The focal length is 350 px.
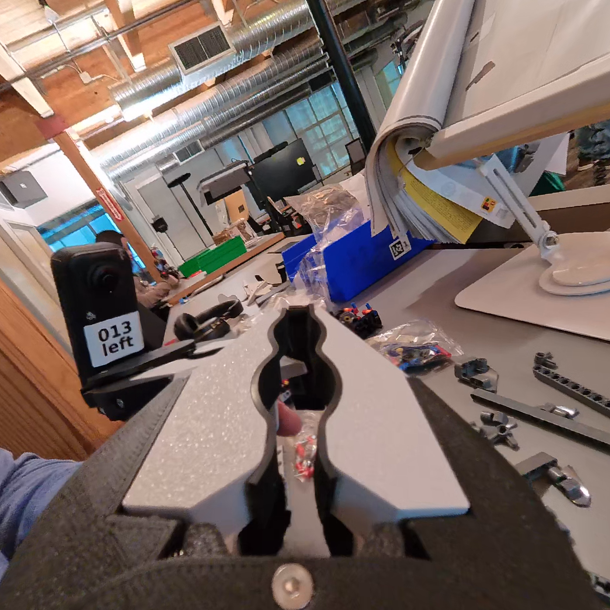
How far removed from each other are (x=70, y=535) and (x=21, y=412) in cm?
75.3

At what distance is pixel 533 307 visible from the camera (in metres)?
0.349

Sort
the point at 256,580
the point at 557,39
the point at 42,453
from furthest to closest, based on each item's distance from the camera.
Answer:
the point at 42,453 > the point at 557,39 > the point at 256,580

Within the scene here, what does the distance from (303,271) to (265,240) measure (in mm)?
1590

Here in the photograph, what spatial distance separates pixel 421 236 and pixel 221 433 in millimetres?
492

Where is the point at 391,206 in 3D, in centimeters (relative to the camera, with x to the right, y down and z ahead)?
(11.1, -12.4, 47.9)

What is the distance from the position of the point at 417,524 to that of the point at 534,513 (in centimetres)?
2.2

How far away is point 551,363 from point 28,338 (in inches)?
32.44

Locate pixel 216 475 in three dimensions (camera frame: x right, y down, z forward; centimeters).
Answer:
(-1.7, 3.3, 6.5)

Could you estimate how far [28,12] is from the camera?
3561 mm

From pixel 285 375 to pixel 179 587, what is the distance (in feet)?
0.356

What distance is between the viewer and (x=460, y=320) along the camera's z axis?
39.7cm

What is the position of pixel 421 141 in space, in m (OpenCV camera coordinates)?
(0.127, -0.176, 0.414)

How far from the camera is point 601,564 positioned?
6.01 inches

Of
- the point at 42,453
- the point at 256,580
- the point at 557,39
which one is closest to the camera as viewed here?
the point at 256,580

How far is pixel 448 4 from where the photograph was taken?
15.16 inches

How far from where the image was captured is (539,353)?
281 mm

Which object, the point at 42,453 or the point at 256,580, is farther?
the point at 42,453

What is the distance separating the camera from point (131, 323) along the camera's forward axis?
24.8 cm

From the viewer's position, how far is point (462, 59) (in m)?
0.381

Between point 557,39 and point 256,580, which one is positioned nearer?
point 256,580

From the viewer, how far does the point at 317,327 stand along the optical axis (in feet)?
0.391
